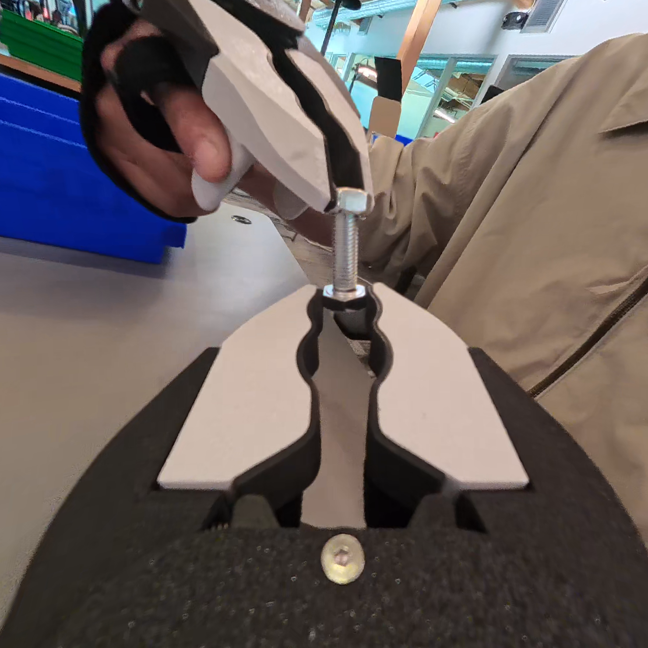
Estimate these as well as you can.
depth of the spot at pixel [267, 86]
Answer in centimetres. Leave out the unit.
11.4
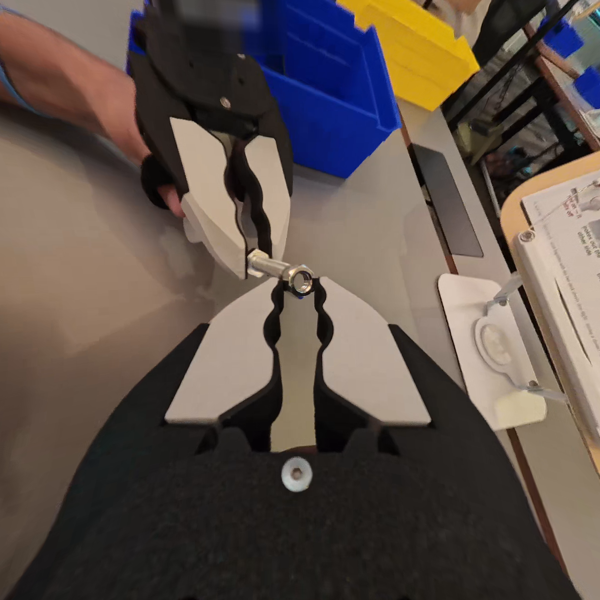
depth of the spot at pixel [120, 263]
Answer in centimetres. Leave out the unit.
23.0
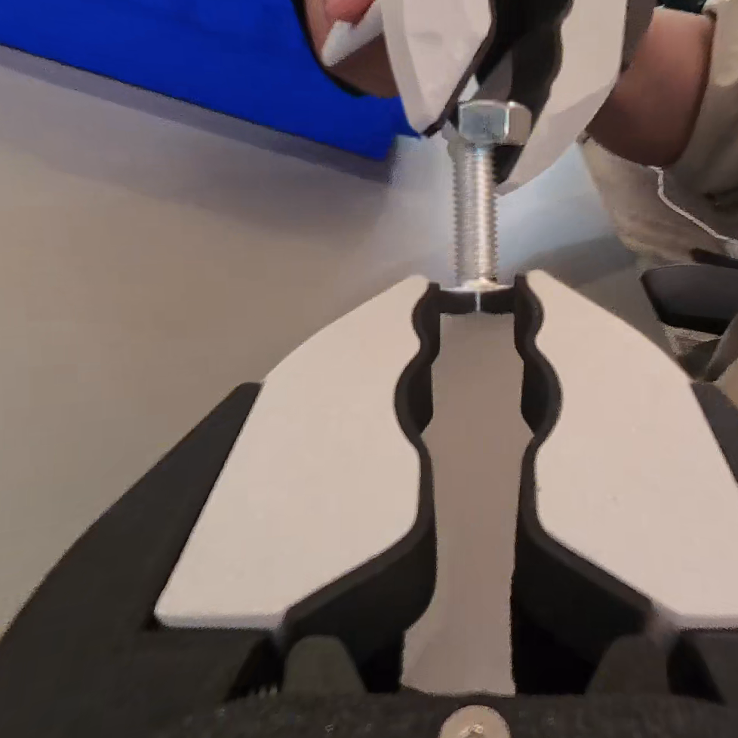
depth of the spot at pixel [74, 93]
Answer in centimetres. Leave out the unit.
38.3
